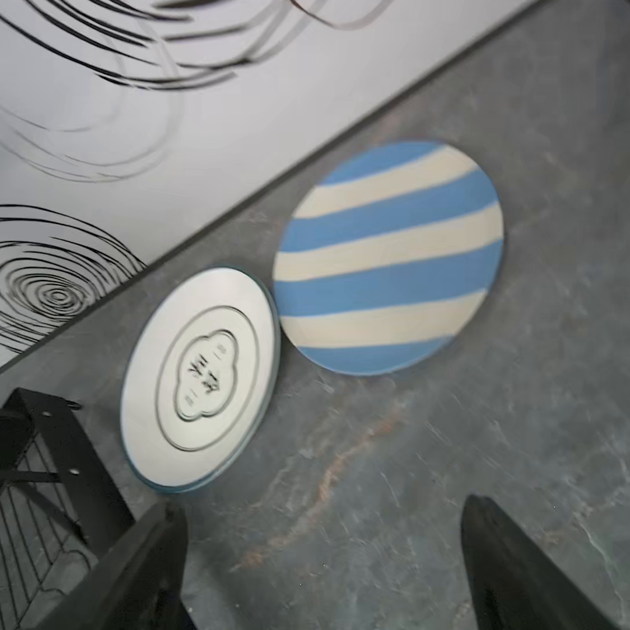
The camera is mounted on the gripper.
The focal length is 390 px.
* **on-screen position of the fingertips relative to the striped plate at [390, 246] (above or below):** below
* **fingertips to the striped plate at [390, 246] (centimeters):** 25
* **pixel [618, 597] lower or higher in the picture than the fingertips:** lower
